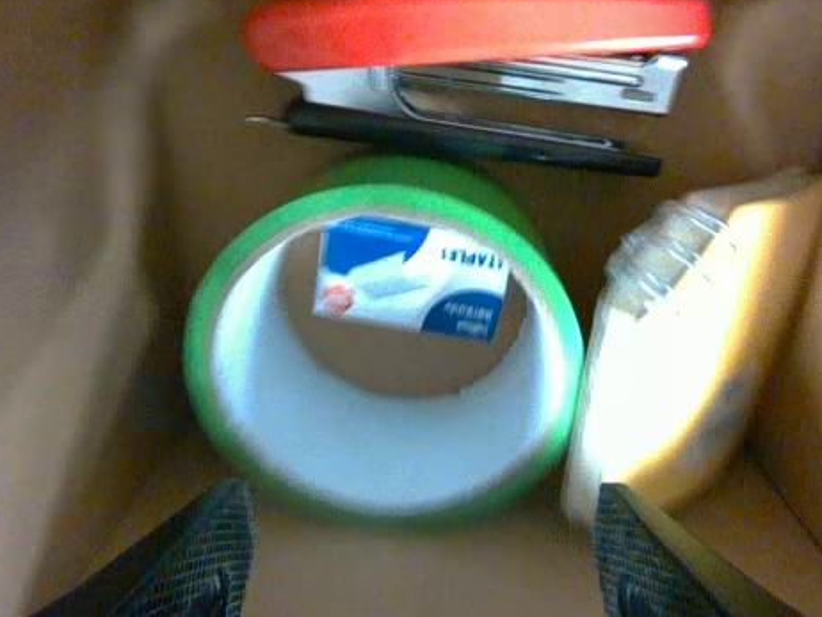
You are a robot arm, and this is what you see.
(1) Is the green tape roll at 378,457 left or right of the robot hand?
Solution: left
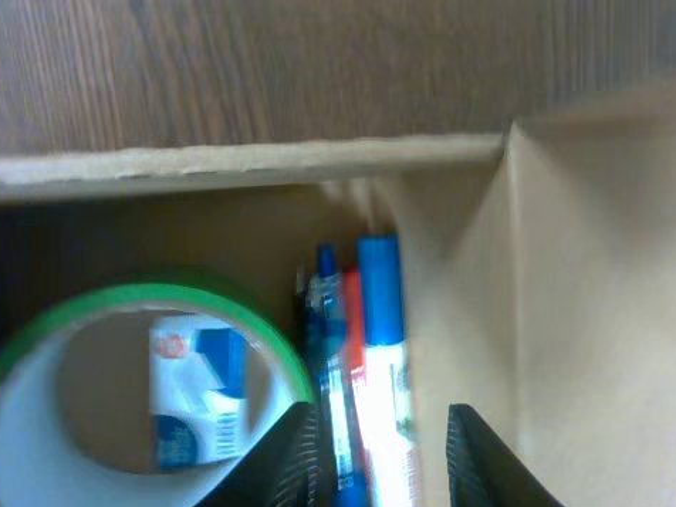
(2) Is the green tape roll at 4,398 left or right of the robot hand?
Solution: left
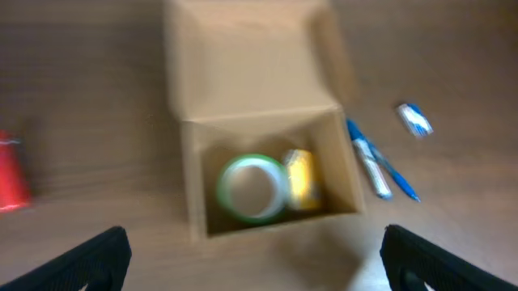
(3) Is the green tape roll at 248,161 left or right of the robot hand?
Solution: left
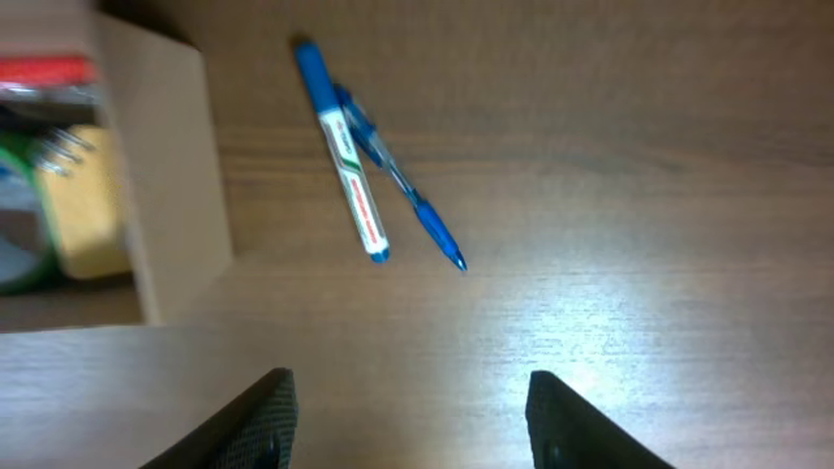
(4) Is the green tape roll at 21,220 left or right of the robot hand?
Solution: left
